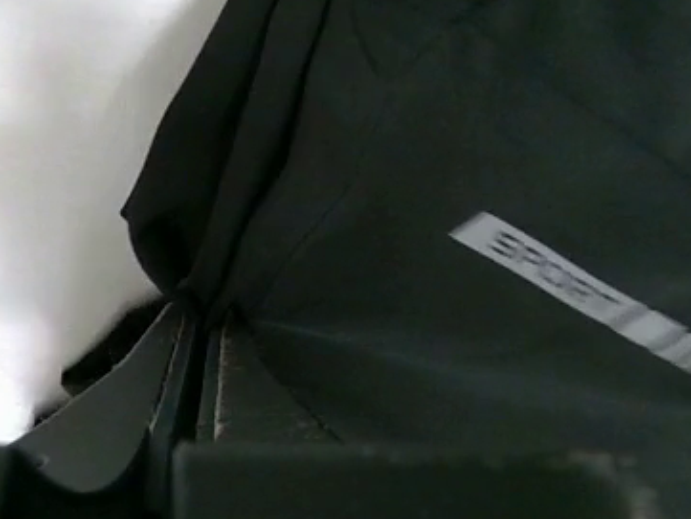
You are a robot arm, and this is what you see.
How far is pixel <441, 431> from me, looking through this camera?
(A) 8.8 cm
(B) 86.1 cm
(C) 40.2 cm
(D) 18.8 cm
Answer:
D
In the actual world, pixel <441, 431> is how far from pixel <456, 54>?
(A) 6.1 cm
(B) 9.5 cm
(C) 15.0 cm
Answer:
B
checking depth order, pixel <244, 56> or pixel <332, 422> nearer the camera?
(A) pixel <332, 422>
(B) pixel <244, 56>
Answer:
B
Depth-wise, pixel <196, 391> or pixel <456, 54>: which comes first?
(A) pixel <196, 391>
(B) pixel <456, 54>
Answer:
A
i need the depth for pixel <236, 244>
(A) 3.1 cm
(B) 14.2 cm
(C) 5.2 cm
(D) 8.6 cm
Answer:
B
Work out how far pixel <454, 278> is from the camera's viewpoint.
(A) 7.3 cm
(B) 3.3 cm
(C) 16.0 cm
(D) 1.5 cm
Answer:
C
How far is it from pixel <244, 56> over to pixel <332, 422>?
(A) 9.1 cm
(B) 17.1 cm
(C) 4.9 cm
Answer:
A
What's the 3D distance pixel <196, 391> to pixel <236, 244>?
(A) 3.2 cm
(B) 4.7 cm
(C) 2.1 cm
(D) 1.4 cm
Answer:
B
